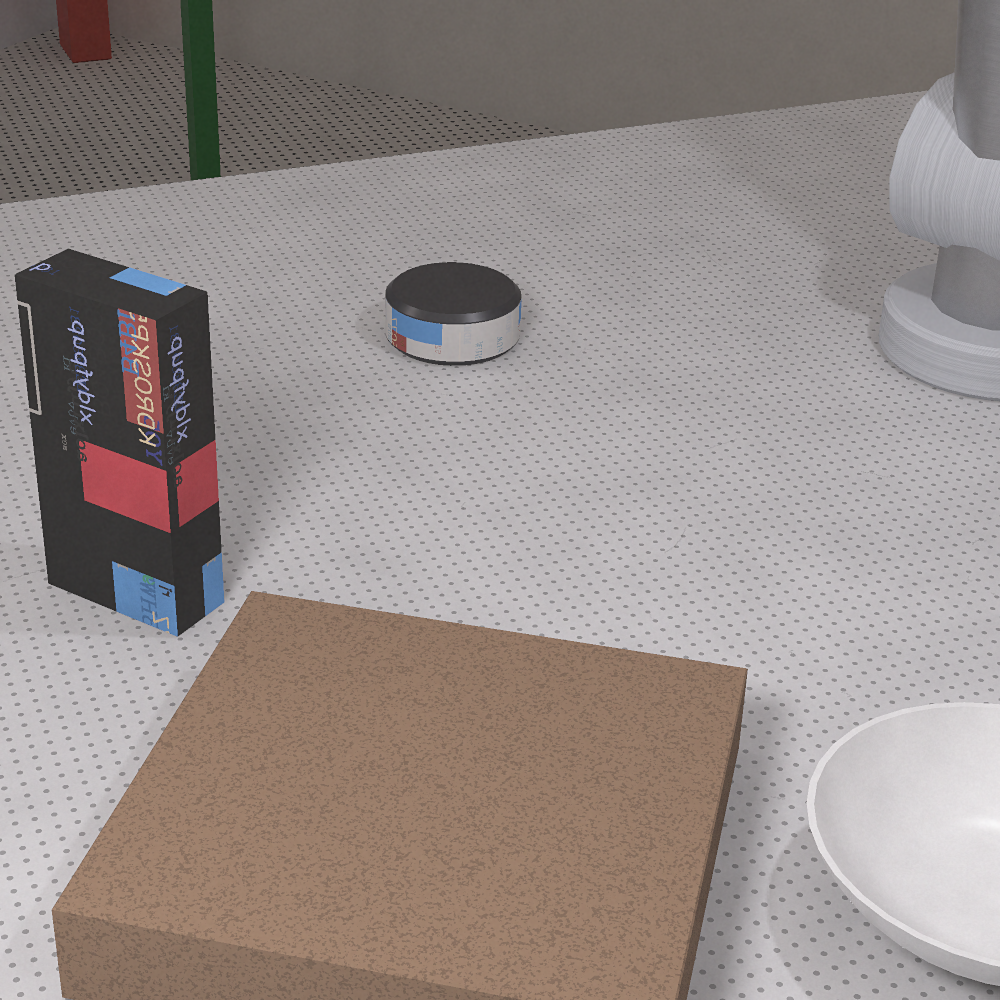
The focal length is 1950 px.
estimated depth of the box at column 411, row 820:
30.0 inches
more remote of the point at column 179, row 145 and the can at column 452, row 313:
The point at column 179, row 145
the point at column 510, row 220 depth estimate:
55.0 inches
